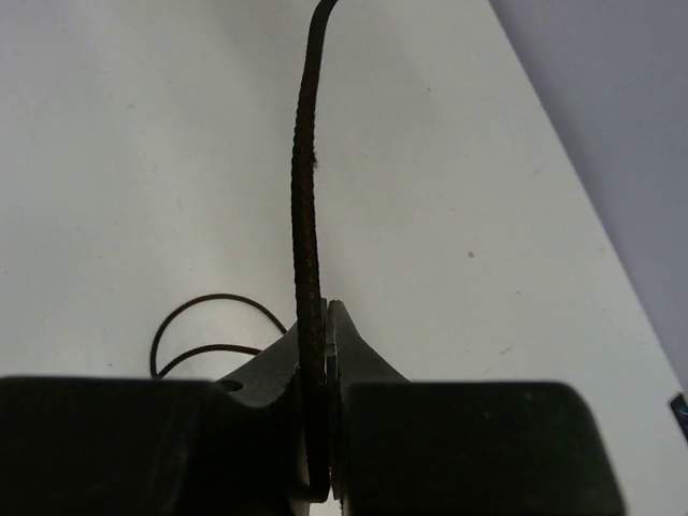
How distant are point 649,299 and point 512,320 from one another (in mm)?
223

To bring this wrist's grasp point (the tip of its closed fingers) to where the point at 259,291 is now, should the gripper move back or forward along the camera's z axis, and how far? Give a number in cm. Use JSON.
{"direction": "forward", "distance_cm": 23.4}

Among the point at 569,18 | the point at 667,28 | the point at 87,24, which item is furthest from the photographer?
the point at 569,18

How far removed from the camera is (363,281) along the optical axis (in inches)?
16.47

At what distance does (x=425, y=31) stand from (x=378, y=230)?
27.7 centimetres

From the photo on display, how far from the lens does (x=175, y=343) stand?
13.87 inches

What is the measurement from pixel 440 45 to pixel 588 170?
25.3 centimetres

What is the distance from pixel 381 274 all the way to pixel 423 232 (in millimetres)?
70

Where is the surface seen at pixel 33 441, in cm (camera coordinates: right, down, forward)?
(-2.3, 1.3, 3.1)

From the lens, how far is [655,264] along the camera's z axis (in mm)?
518

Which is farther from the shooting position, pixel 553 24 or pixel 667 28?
pixel 553 24

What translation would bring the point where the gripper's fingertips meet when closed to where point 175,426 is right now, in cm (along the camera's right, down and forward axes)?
(-0.6, -0.4, -11.8)

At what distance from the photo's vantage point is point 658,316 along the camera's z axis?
1.753 feet

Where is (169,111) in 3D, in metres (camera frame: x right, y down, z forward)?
(-0.166, -0.146, 0.397)

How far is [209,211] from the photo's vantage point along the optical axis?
0.387 metres

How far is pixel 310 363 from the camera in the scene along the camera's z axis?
8.9 cm

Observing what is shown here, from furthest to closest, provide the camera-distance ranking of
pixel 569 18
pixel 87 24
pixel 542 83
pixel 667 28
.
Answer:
1. pixel 542 83
2. pixel 569 18
3. pixel 667 28
4. pixel 87 24

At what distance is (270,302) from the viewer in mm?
385

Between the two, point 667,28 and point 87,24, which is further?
point 667,28

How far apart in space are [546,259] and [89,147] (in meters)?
0.492

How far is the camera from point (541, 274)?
0.490 metres

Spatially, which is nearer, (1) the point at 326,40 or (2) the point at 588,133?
(1) the point at 326,40

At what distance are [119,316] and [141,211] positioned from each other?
93mm

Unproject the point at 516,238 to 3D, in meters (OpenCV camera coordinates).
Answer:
(0.201, -0.031, 0.490)

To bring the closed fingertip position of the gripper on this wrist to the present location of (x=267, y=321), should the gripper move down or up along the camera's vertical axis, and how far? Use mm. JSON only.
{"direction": "down", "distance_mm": 35}

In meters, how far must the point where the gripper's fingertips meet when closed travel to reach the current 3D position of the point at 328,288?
0.256

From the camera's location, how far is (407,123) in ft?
1.575
